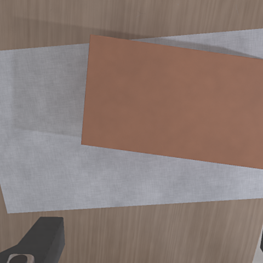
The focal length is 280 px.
The surface at (219, 48) vs the surface at (212, 66): is the first one nearer the camera? True or false?
false
How far is the box located at (182, 102) from where the picture was taken?
Approximately 33 centimeters.
Calculate the distance from the box located at (182, 102) to the surface at (88, 16).
Roughly 17 centimeters.
dist the surface at (77, 56) to the surface at (212, 66)?
18 centimeters or so.
Compute the norm of the vector from the surface at (80, 26) to the surface at (219, 48).
My estimate is 19 centimeters.
